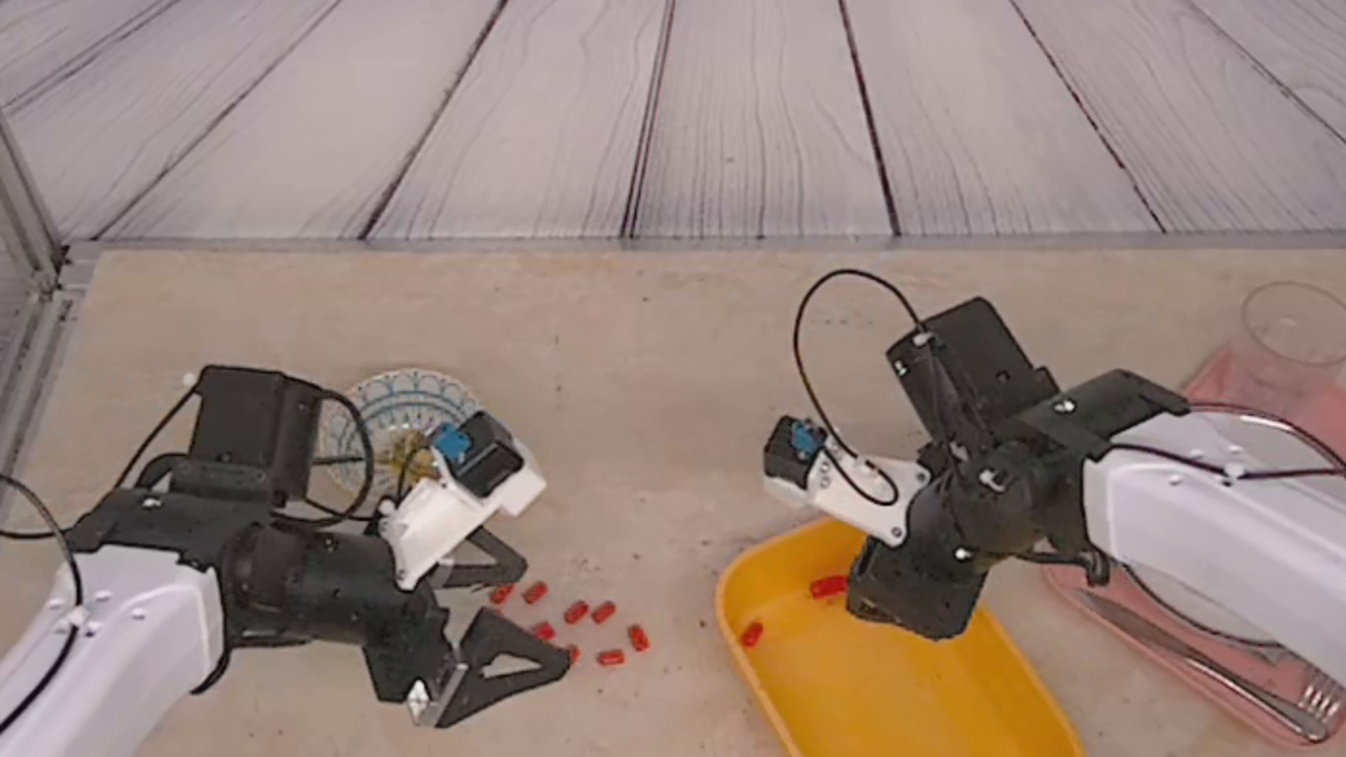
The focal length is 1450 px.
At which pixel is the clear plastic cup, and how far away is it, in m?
(1300, 340), 1.103 m
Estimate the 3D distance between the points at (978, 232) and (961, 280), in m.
0.076
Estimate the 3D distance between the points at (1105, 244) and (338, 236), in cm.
66.9
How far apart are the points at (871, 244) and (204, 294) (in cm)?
57.2
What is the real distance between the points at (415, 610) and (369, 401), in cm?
37.5
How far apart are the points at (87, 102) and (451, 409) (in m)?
0.397
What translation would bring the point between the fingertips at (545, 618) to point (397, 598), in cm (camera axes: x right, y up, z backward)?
-7.0, 2.4, 7.6
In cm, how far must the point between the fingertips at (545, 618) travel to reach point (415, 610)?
10.7
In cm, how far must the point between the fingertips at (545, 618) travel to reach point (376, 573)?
11.8
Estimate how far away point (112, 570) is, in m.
0.596
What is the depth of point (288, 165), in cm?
121.7
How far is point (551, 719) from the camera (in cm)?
95.9
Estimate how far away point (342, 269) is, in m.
1.232
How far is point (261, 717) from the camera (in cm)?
96.2
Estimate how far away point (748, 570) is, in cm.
96.4
